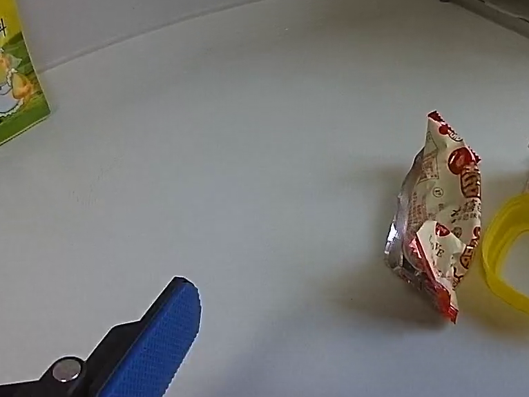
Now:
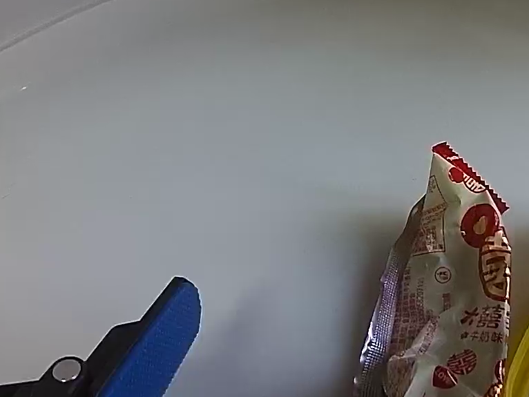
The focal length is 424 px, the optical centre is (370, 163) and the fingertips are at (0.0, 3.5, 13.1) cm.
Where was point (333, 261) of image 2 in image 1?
[355, 199]
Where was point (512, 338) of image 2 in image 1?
[485, 222]
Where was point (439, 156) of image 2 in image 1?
[432, 119]
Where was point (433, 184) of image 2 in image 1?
[429, 138]
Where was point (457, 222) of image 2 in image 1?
[445, 160]
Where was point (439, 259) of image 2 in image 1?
[435, 183]
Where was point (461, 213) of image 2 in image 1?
[448, 154]
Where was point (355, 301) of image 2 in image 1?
[375, 219]
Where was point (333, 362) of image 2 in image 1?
[362, 252]
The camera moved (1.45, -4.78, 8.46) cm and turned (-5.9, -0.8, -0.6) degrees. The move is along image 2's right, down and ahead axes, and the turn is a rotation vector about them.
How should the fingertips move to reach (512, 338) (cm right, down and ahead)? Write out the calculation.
Match in image 1: (485, 222)
Lens distortion: too large to triangulate
Depth by eye ≈ 14.1 cm
Right of the camera ≈ 5.2 cm
Down from the camera ≈ 6.5 cm
From the fingertips = (right, down, depth) − fingertips = (5.2, 6.5, 14.1) − (0.0, 3.5, 13.1) = (5.2, 3.0, 1.0) cm
Between the fingers? no
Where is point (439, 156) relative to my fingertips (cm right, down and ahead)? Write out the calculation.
Match in image 1: (432, 119)
Lens distortion: small
Corrected for the turn = (432, 119) rotated by (5.9, 0.8, 0.6) degrees = (440, 75)
Parallax in y = 75 − 156 = -81 px
Pixels from centre = 75 − 163 = -88 px
Depth = (focal length × move down − pixels from centre × move ahead) ÷ parallax = (424 × (-4.78) − (-88) × 8.46) ÷ (-81) = (-2026.72 − (-744.48)) ÷ (-81) = -1282.24 ÷ (-81) = 15.8 cm
Right of the camera = (x − centre x) × depth ÷ focal length = (439 − 370) × 15.8 ÷ 424 = 2.6 cm
Down from the camera = (y − centre y) × depth ÷ focal length = (156 − 163) × 15.8 ÷ 424 = -0.3 cm
From the fingertips = (right, down, depth) − fingertips = (2.6, -0.3, 15.8) − (0.0, 3.5, 13.1) = (2.6, -3.8, 2.7) cm
Between the fingers? no
